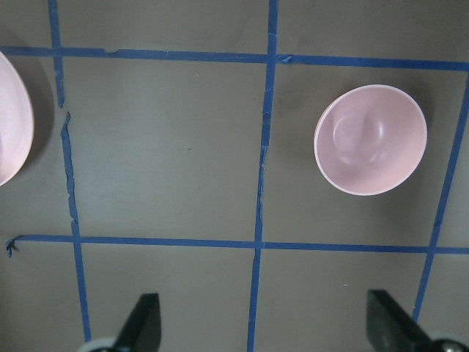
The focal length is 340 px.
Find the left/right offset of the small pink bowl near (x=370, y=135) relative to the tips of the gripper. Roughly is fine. Estimate: 0.15 m to the right.
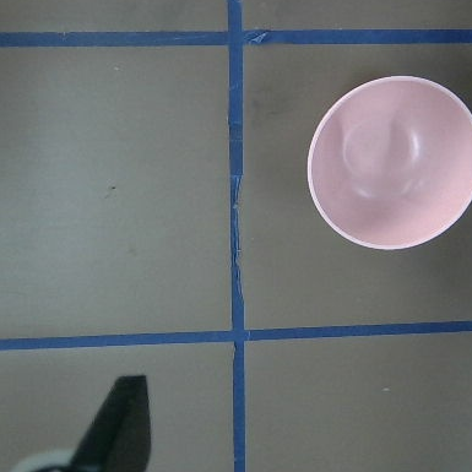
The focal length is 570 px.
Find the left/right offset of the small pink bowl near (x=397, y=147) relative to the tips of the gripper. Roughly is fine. Estimate: 0.08 m to the right.
